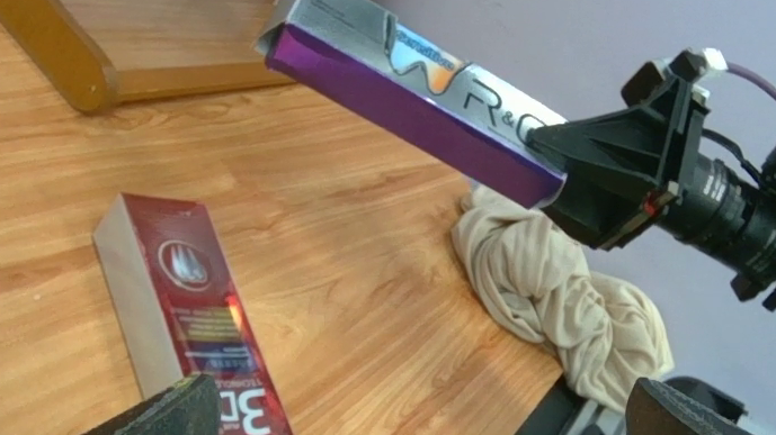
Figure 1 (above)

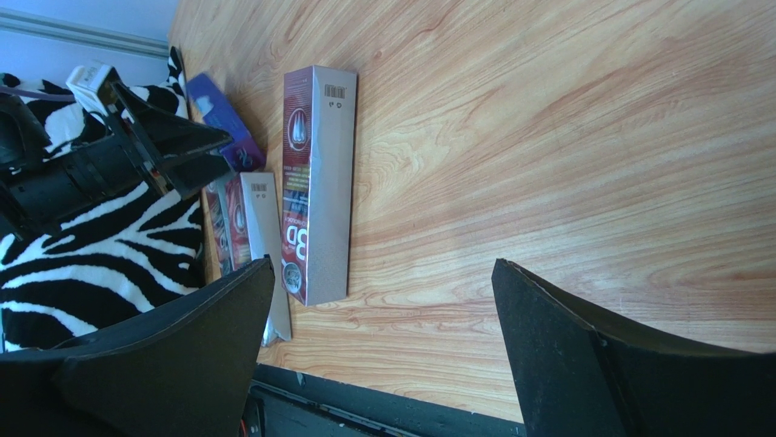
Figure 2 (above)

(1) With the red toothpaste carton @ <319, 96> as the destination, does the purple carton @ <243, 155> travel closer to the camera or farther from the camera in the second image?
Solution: Closer.
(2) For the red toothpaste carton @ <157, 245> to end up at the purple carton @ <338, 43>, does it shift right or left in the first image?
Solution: Right.
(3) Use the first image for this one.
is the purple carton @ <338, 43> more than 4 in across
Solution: No.
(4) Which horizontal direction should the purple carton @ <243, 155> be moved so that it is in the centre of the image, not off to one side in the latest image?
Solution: Right.
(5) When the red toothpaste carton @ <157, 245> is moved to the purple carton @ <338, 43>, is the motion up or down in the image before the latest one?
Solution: Up.
